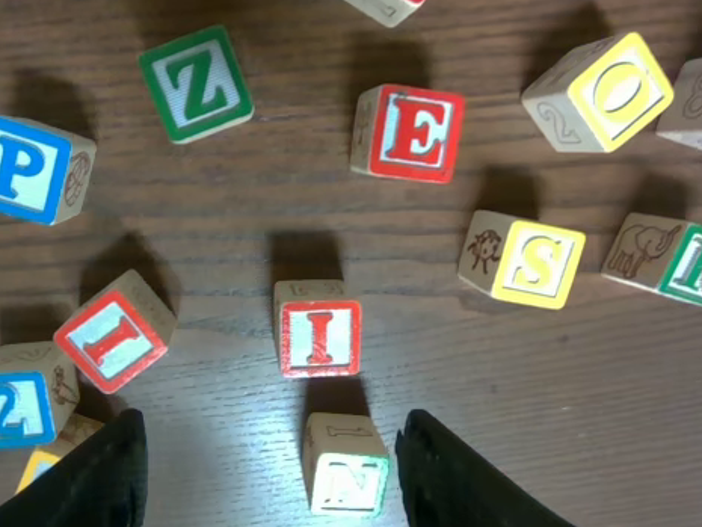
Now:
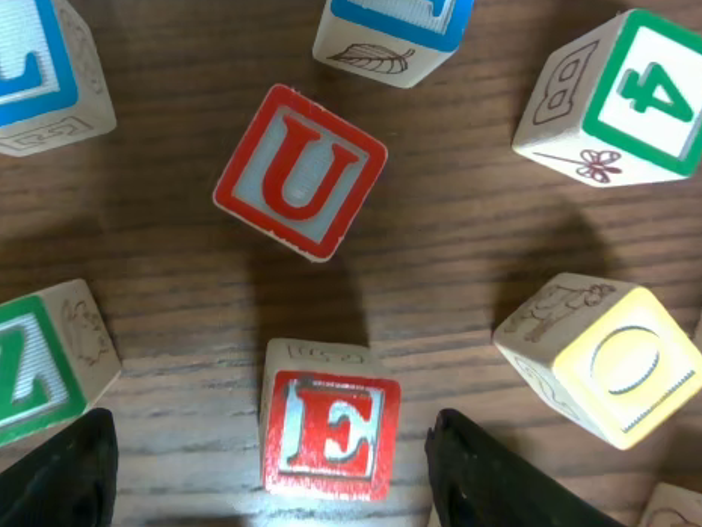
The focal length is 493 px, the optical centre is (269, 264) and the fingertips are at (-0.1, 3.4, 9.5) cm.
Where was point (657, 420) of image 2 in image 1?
[635, 131]
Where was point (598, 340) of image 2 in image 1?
[600, 72]
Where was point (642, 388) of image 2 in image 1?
[627, 108]
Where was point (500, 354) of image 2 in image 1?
[525, 111]
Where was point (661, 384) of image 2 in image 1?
[641, 105]
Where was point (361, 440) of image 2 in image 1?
[435, 140]
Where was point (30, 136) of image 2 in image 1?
out of view
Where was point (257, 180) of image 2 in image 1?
out of view
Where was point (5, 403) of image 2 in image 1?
[196, 106]
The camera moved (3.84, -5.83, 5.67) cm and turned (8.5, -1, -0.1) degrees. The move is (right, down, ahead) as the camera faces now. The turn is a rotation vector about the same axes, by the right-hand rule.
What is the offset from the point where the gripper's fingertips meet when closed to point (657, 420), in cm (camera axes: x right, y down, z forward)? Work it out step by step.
In image 1: (635, 131)
Lens distortion: small
Corrected for the turn = (635, 131) rotated by (-8.5, 1, 0.1) degrees = (638, 206)
Disparity in y = 206 - 420 = -214 px
Pixels from centre = 206 - 264 = -58 px
Depth = (focal length * move down - pixels from centre * move ahead) / disparity = (493 * (-5.83) - (-58) * 5.67) / (-214) = (-2874.19 - (-328.86)) / (-214) = -2545.33 / (-214) = 11.9 cm
Right of the camera = (x - centre x) * depth / focal length = (657 - 269) * 11.9 / 493 = 9.4 cm
Down from the camera = (y - centre y) * depth / focal length = (420 - 264) * 11.9 / 493 = 3.8 cm
Offset = (right, down, depth) - fingertips = (9.4, 3.8, 11.9) - (-0.1, 3.4, 9.5) = (9.5, 0.4, 2.4) cm
Would the fingertips close on that exact spot? no
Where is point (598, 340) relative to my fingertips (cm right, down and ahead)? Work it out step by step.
In image 1: (600, 72)
Lens distortion: small
Corrected for the turn = (600, 72) rotated by (-8.5, 1, 0.1) degrees = (598, 151)
Disparity in y = 151 - 340 = -189 px
Pixels from centre = 151 - 264 = -113 px
Depth = (focal length * move down - pixels from centre * move ahead) / disparity = (493 * (-5.83) - (-113) * 5.67) / (-189) = (-2874.19 - (-640.71)) / (-189) = -2233.48 / (-189) = 11.8 cm
Right of the camera = (x - centre x) * depth / focal length = (598 - 269) * 11.8 / 493 = 7.9 cm
Down from the camera = (y - centre y) * depth / focal length = (340 - 264) * 11.8 / 493 = 1.8 cm
Offset = (right, down, depth) - fingertips = (7.9, 1.8, 11.8) - (-0.1, 3.4, 9.5) = (8.0, -1.6, 2.3) cm
Would the fingertips close on that exact spot? no
